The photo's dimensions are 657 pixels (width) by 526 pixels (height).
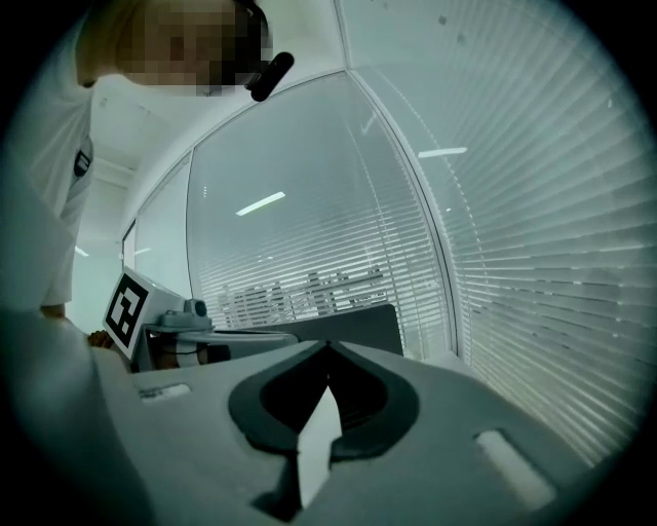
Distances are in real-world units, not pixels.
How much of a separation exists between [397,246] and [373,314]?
24.3 cm

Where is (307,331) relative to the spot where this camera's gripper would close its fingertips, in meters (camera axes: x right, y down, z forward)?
(-0.067, 0.191, 0.409)

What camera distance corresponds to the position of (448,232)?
44.3 centimetres

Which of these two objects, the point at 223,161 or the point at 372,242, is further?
the point at 223,161

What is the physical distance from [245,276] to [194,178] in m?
0.76

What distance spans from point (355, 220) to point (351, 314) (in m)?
0.32

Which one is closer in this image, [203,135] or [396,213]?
[396,213]

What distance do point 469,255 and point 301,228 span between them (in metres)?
0.56

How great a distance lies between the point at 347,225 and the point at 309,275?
223mm

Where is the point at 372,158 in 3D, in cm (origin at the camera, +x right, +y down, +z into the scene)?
(16.3, -38.6, 52.1)

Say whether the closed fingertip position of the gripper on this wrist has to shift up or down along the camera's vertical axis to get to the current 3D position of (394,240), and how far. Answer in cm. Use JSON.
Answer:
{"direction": "up", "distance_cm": 12.1}

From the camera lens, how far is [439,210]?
0.45 m

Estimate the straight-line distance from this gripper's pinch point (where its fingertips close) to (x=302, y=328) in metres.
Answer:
0.46

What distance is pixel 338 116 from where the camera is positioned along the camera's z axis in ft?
1.81

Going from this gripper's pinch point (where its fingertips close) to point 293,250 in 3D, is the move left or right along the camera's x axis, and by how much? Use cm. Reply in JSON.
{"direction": "left", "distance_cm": 12.6}

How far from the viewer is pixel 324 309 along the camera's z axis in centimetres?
53.7

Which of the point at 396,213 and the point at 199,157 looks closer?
the point at 396,213

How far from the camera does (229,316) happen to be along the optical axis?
2.062 feet

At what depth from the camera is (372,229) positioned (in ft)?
1.71

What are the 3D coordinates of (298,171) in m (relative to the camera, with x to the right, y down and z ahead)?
(-0.124, -0.364, 0.580)

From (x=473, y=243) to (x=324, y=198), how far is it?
0.50 metres

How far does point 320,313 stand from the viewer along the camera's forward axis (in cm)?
53.7

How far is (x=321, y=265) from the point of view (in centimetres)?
55.0

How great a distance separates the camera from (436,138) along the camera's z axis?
336 mm

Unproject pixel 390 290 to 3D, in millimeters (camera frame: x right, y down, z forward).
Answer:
(209, 99, 508)
